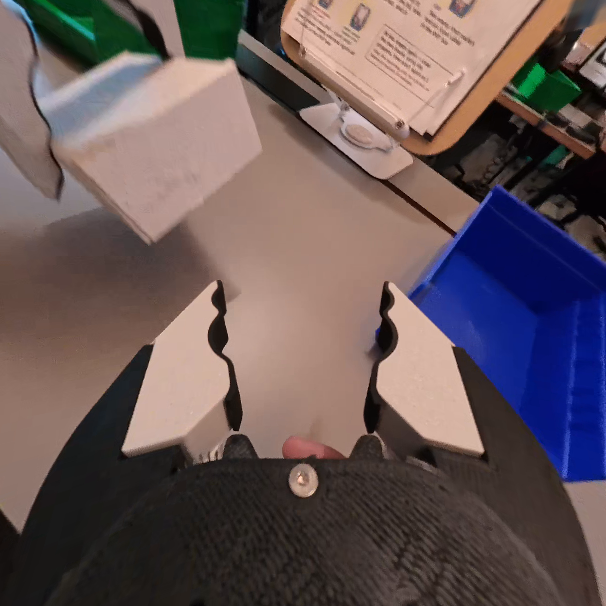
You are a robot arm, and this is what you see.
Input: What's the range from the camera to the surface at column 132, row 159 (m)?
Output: about 0.141 meters
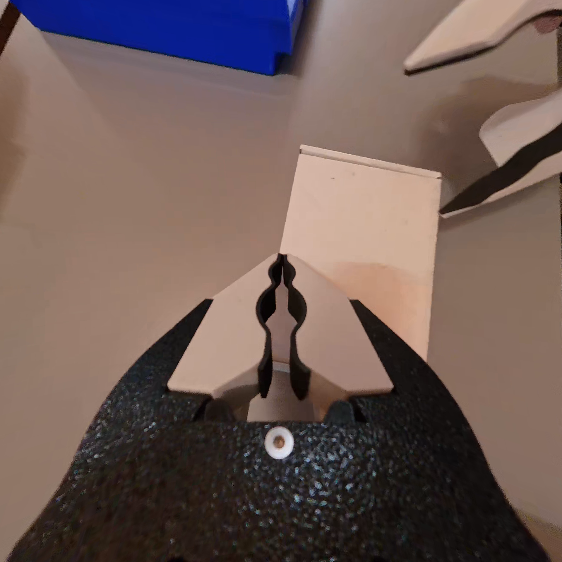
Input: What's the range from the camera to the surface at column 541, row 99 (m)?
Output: about 0.140 meters
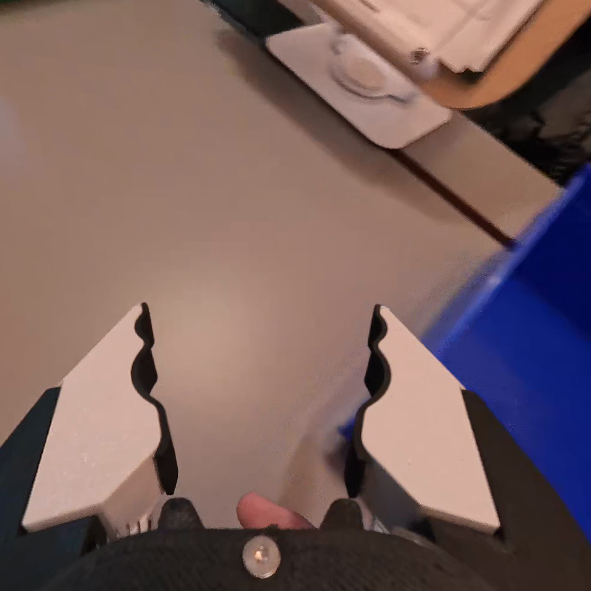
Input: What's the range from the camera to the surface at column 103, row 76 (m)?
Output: about 0.340 meters
